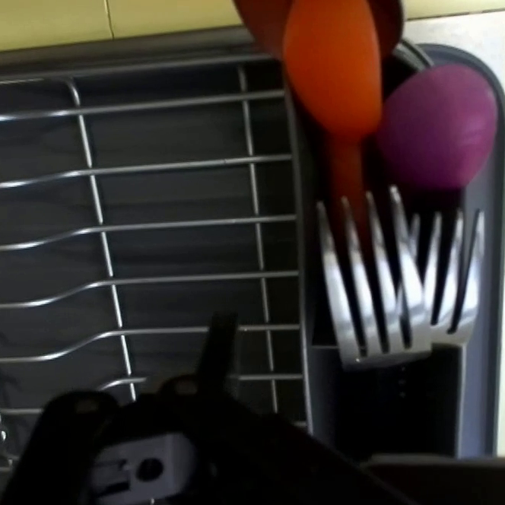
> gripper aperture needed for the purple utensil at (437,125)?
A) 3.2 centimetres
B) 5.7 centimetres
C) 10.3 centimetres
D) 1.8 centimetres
A
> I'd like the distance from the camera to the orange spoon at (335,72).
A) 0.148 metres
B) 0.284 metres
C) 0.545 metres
A
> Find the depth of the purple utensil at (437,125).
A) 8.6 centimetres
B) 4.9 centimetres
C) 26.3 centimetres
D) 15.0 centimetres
D
